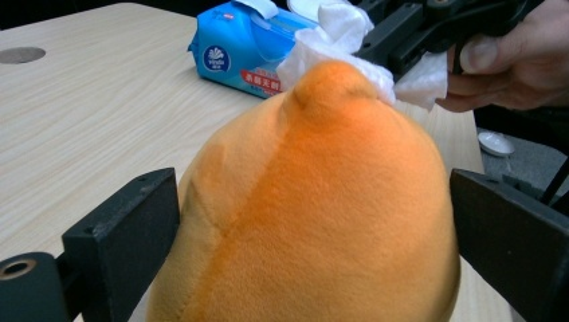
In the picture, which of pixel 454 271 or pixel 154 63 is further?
pixel 154 63

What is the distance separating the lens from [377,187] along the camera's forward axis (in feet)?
0.231

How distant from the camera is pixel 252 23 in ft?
0.974

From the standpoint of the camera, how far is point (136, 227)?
6.6 cm

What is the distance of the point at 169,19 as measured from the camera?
477mm

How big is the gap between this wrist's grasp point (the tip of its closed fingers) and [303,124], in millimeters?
43

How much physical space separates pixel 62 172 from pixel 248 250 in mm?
211

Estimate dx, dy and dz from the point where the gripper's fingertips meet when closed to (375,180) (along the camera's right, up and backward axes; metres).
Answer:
(0.012, 0.003, 0.043)

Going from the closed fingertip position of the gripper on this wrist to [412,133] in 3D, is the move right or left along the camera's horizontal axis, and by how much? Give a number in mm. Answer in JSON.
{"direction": "right", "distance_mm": 25}

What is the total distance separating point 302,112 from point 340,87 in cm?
1.1

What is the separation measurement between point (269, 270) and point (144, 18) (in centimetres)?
52.9

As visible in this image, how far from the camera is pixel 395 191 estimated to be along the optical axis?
0.071 meters

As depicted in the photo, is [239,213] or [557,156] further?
[557,156]

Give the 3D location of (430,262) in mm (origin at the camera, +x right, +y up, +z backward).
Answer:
(37, -25, -73)

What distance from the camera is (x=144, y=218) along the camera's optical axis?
6.9 cm

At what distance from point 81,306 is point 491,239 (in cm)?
9.6

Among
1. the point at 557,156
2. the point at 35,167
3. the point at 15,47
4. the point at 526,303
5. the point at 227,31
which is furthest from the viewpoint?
the point at 557,156

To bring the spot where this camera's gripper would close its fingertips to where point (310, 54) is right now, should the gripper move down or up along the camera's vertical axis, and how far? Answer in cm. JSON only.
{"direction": "up", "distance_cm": 4.4}

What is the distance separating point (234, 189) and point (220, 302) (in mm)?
28

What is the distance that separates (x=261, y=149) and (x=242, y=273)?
0.031 meters

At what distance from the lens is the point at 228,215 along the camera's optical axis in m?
0.076

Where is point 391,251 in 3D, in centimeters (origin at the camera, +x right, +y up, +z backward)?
(2.5, -2.1, -6.9)

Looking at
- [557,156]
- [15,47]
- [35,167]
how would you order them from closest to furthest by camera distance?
[35,167], [15,47], [557,156]

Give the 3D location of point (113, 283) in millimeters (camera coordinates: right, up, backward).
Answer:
(-35, -25, -58)

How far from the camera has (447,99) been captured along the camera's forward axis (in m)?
0.187

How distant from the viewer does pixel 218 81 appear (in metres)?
0.327

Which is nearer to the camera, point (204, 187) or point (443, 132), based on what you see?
point (204, 187)
